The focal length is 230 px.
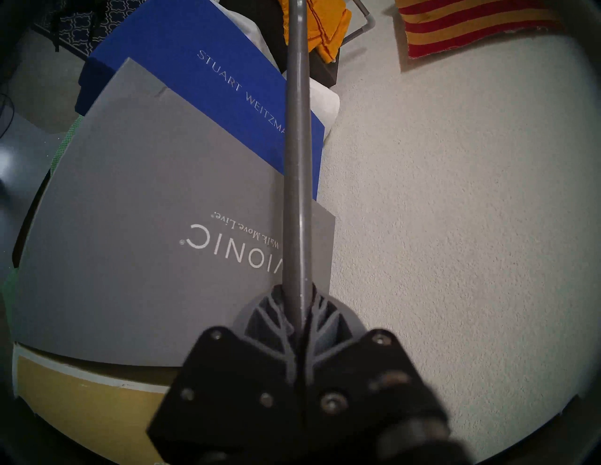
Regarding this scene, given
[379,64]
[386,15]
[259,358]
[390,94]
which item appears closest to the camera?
[259,358]

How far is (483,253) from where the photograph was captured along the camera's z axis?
0.728 feet

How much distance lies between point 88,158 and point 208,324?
0.13 m

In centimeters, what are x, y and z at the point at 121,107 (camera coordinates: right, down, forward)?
(-10.7, -7.3, 12.0)

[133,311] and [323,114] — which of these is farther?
[323,114]

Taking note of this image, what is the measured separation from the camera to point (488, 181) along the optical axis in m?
0.24

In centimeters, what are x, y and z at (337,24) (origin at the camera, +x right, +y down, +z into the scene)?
(7.3, -37.5, 36.8)

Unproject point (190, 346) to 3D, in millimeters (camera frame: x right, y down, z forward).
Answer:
(-69, 77, 139)

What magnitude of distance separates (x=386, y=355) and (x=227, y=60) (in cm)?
29.4

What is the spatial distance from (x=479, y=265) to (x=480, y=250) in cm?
1.6

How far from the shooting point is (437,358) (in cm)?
21.5

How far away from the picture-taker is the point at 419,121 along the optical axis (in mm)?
333

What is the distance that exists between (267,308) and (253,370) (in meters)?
0.04

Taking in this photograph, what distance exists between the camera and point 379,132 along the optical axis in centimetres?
37.8

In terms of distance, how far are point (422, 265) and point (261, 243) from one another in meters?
0.19

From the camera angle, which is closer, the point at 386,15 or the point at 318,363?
the point at 318,363

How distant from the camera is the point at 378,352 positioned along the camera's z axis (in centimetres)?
6.8

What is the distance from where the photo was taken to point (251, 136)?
24.8 centimetres

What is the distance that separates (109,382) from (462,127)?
0.44 m

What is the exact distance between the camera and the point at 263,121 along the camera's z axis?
267mm

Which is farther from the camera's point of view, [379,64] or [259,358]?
[379,64]

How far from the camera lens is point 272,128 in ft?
0.91

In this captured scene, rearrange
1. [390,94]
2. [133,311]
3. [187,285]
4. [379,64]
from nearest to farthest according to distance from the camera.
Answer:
[133,311] < [187,285] < [390,94] < [379,64]
